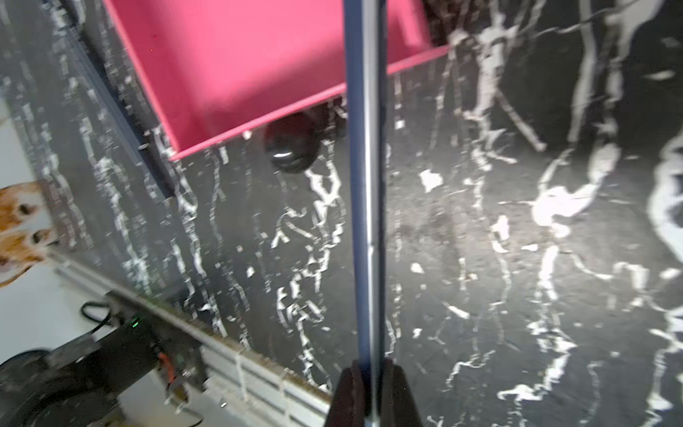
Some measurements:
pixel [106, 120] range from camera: 338 millimeters
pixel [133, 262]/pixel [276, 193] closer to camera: Pixel [276, 193]
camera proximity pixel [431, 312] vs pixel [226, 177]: Pixel [431, 312]
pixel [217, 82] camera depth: 210 millimeters
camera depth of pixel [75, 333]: 678 millimeters
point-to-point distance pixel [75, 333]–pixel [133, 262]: 386 millimeters
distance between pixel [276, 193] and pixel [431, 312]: 124 millimeters
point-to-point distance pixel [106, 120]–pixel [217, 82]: 194 millimeters
